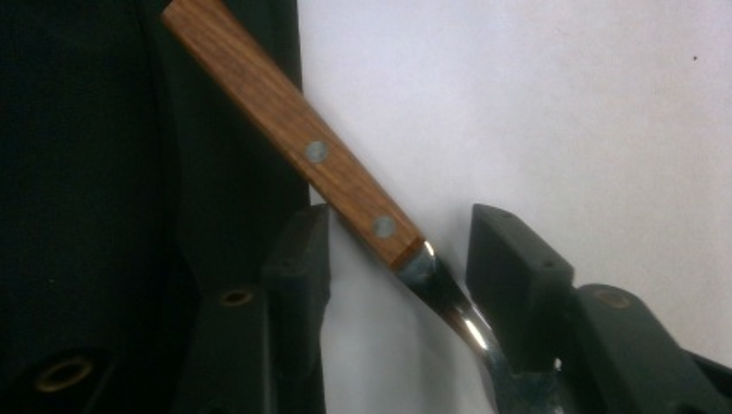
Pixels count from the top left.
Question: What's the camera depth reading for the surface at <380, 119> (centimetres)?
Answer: Depth: 11.1 cm.

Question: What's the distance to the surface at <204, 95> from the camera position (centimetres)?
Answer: Roughly 11.1 cm.

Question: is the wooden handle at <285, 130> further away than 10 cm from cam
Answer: no

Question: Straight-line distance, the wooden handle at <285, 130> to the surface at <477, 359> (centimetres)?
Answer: They're about 7.9 cm apart.

